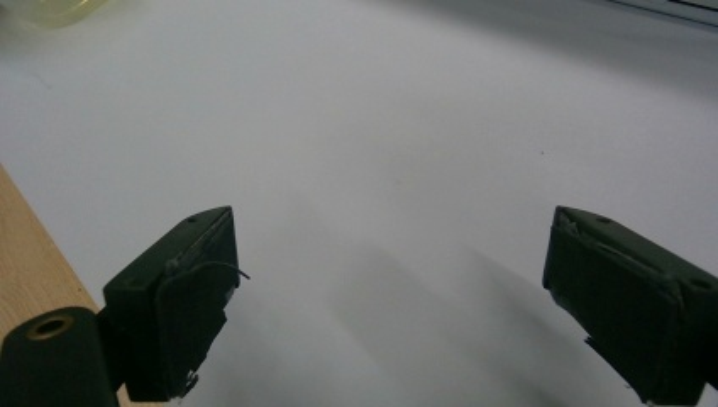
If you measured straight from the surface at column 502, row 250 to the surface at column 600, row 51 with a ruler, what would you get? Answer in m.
0.107

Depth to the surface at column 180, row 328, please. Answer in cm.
6.8

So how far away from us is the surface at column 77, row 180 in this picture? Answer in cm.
18.1

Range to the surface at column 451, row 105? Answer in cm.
16.2

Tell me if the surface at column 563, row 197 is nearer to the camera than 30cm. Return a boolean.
True

